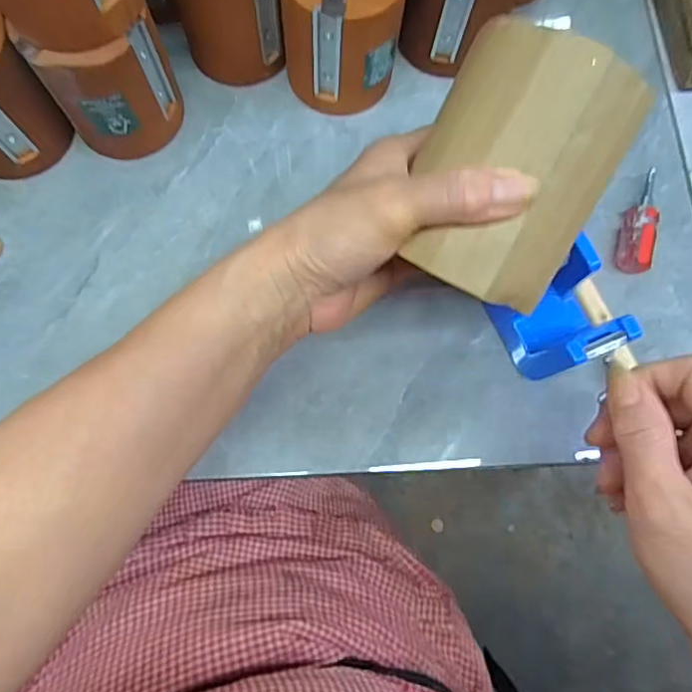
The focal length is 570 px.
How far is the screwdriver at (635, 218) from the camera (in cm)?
39.6
